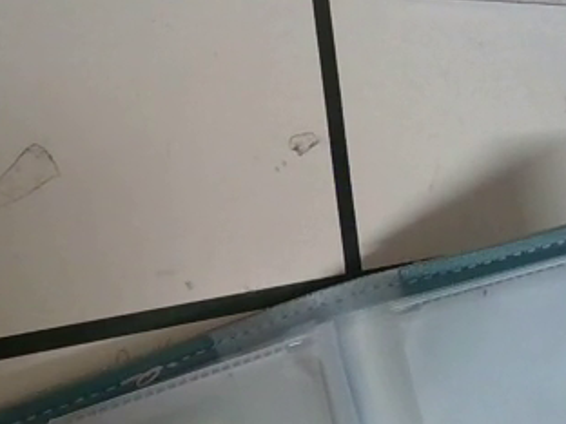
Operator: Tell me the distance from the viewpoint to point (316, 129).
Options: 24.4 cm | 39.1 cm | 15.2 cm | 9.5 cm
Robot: 15.2 cm
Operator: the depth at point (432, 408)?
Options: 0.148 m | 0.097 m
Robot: 0.148 m
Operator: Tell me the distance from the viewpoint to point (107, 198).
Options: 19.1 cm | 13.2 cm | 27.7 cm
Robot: 13.2 cm
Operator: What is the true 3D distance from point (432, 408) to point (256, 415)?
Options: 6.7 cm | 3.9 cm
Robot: 3.9 cm
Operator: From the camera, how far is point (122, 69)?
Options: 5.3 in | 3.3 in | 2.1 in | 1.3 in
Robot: 5.3 in
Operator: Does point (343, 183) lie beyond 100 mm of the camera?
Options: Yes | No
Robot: Yes
